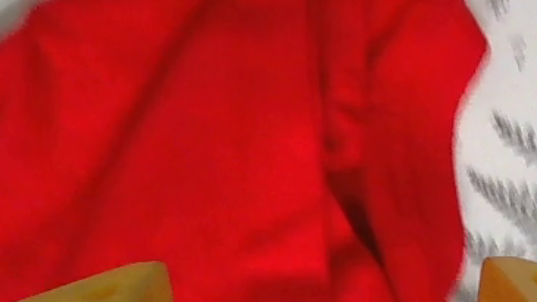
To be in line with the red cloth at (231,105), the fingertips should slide 27 mm left.
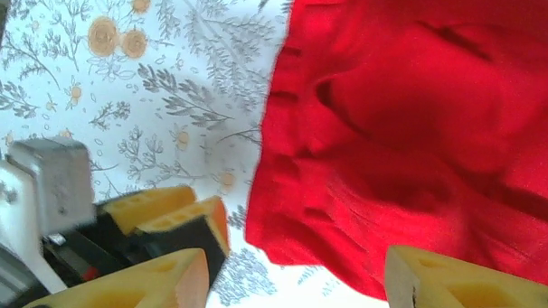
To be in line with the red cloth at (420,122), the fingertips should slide 84 mm right.
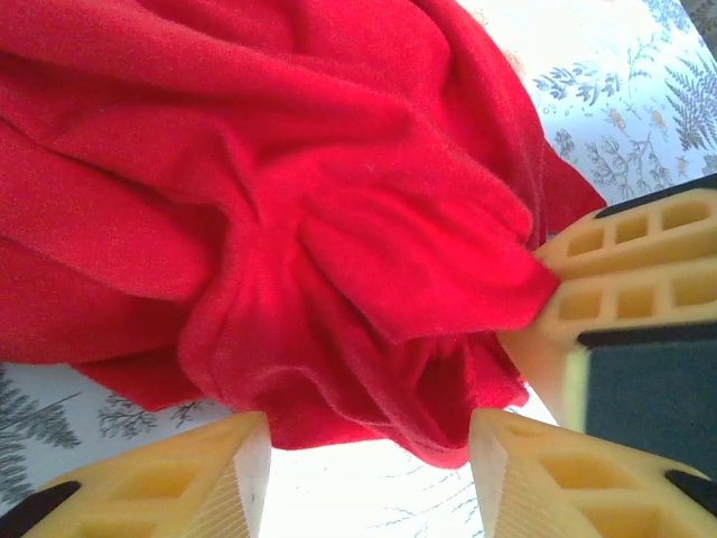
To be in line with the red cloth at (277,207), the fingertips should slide 27 mm left.
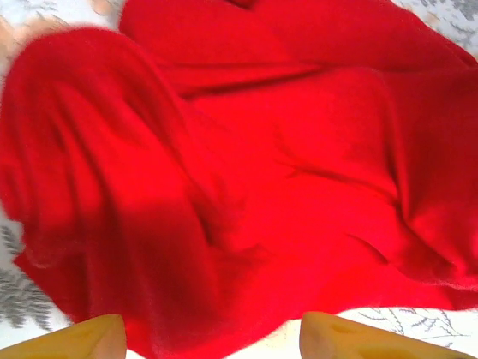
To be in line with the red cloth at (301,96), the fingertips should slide 51 mm right.
